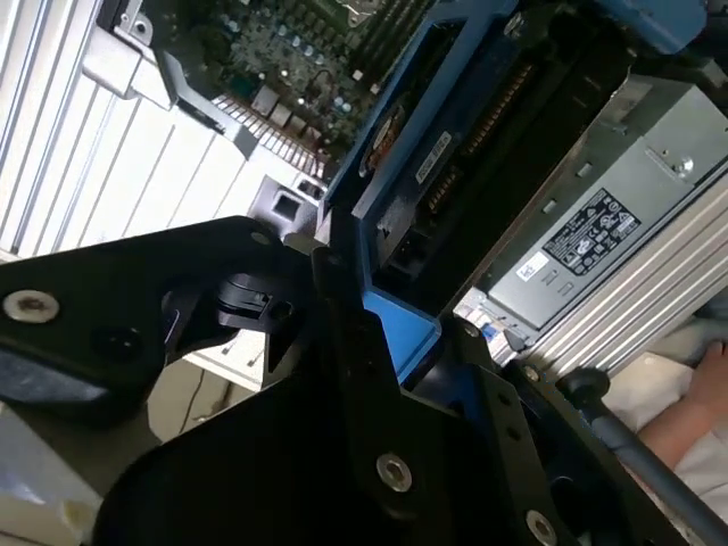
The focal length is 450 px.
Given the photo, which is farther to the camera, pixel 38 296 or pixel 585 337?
pixel 585 337

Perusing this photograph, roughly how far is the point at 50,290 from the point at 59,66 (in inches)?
19.59

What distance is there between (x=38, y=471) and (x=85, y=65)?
31.4 cm

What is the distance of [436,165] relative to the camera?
0.413 feet

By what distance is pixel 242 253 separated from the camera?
0.10 m

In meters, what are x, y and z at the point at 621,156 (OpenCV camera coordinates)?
(0.192, -0.086, 0.331)

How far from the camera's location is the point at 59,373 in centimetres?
6.0

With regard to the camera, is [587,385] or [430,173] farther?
[587,385]

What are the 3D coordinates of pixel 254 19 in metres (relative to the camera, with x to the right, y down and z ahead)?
(-0.100, -0.231, 0.409)

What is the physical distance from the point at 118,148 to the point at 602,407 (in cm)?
69.7

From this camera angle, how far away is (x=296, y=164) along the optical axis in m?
0.34

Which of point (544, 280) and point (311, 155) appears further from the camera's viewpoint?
point (311, 155)

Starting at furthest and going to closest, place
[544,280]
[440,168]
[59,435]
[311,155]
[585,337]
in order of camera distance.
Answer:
[585,337]
[311,155]
[544,280]
[440,168]
[59,435]

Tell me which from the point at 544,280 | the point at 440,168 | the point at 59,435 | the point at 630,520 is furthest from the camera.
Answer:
the point at 544,280

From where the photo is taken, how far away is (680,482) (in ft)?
1.93

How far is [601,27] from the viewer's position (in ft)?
0.34

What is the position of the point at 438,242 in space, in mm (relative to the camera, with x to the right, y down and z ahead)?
(21, -8, 124)

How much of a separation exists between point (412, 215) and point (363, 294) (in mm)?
26

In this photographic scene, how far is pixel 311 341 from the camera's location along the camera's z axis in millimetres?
94

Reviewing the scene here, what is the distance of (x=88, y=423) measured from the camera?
0.211 feet

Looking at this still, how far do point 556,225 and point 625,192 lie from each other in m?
0.06

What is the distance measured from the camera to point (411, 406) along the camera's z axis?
8.6 cm

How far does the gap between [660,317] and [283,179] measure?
1.836 feet
